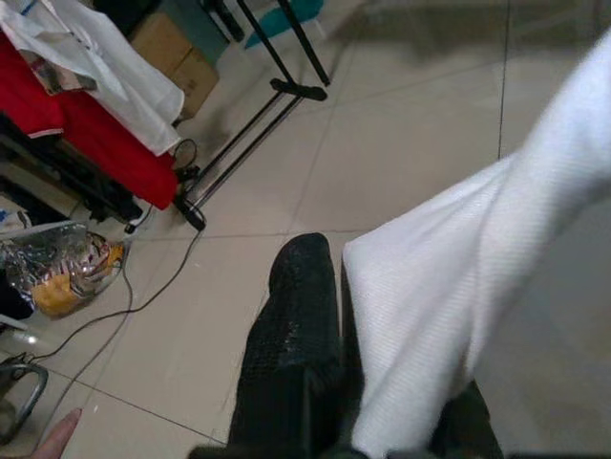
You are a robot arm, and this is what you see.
What is the depth value of the spot at pixel (297, 104) in inches? approx. 59.4 inches
Work out how much farther the spot at pixel (177, 231) lies from the camera than the spot at pixel (193, 380) does. (in inches) approx. 17.8 inches
Does the spot at pixel (377, 163) sit beyond the 20 inches mark from the camera? Return a boolean. true
Give an estimate of the distance between the spot at pixel (297, 104) and the spot at pixel (495, 58). (in inches) approx. 28.0 inches
how far away is the spot at pixel (377, 163) from the spot at pixel (234, 437)
(in inches) approx. 41.3 inches
Report the depth value at the spot at pixel (495, 58). (in inches) approx. 42.1 inches
